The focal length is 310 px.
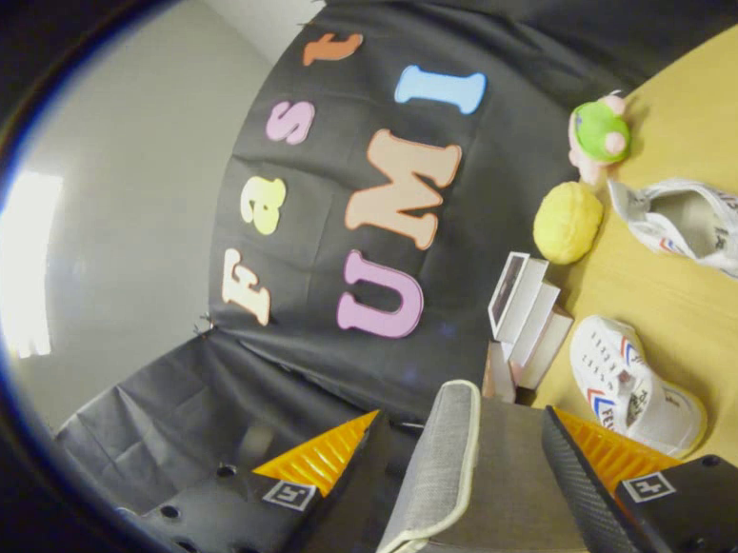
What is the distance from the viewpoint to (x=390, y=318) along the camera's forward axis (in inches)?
45.45

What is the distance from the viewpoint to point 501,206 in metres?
0.884

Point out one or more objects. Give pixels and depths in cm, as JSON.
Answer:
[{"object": "yellow toy", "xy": [568, 223], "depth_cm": 44.2}, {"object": "grey storage box", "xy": [479, 483], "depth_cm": 19.9}, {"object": "lid", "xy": [438, 468], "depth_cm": 22.1}]

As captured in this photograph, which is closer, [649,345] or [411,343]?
[649,345]

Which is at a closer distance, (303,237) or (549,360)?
(549,360)

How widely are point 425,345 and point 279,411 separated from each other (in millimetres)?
678

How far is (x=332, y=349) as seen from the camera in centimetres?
129.1

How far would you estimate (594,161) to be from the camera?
40.8cm

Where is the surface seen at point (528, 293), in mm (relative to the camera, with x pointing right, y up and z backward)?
(271, -32, -482)

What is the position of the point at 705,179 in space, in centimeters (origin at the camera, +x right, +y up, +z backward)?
(32.0, 12.9, -15.9)

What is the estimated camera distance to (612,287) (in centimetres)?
33.9

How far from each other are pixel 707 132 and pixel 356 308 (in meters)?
1.176

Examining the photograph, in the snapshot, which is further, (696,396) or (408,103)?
(408,103)

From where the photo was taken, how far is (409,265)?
3.505 ft

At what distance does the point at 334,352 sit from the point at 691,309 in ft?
4.108

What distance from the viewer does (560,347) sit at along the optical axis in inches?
17.57

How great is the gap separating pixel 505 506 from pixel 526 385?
364 mm

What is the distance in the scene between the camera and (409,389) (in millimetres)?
1175
